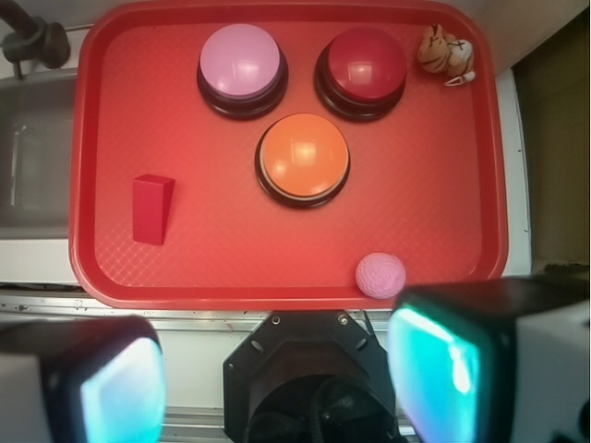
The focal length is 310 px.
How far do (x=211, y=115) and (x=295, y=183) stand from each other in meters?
0.12

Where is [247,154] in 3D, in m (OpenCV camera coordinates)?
(-0.033, -0.071, 0.303)

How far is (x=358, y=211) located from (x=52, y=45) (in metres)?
0.38

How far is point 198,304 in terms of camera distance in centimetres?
27.5

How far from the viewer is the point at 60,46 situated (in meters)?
0.31

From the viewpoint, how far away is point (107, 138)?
0.30 meters

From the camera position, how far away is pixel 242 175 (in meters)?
0.30

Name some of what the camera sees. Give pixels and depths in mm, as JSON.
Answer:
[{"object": "pink dome", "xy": [241, 62], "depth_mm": 274}]

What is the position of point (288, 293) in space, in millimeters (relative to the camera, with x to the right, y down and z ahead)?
(7, 63, 283)

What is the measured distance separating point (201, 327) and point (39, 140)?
28.0 cm

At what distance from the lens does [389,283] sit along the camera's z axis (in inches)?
10.65

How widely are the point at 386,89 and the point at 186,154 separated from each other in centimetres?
20.0

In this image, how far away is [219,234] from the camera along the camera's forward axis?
0.30m

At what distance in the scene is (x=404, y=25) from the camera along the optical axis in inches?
12.48

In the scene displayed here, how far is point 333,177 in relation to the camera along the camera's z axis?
0.27 metres
